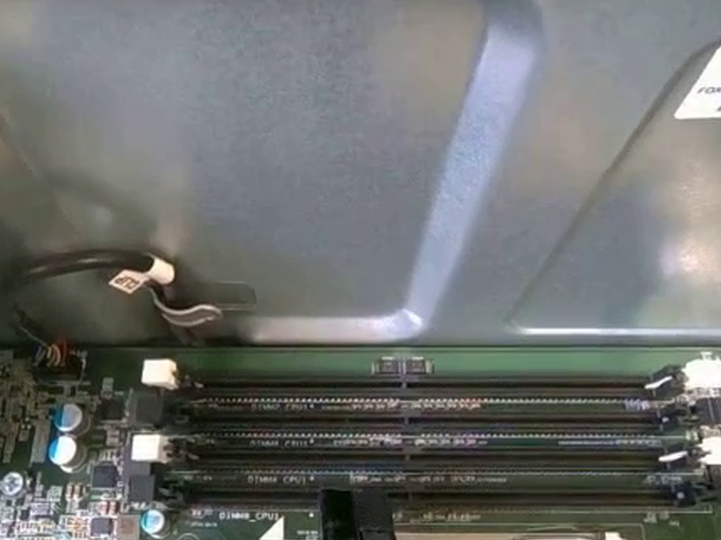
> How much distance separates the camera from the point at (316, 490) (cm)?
17.7
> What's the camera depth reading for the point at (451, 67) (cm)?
10.1
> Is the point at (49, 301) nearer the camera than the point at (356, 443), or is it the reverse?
point at (49, 301)
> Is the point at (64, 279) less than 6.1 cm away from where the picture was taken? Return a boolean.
false
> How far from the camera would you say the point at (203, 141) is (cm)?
11.5
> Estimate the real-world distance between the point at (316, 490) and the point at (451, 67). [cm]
12.0
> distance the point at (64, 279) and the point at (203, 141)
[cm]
6.1
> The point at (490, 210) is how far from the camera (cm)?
13.2
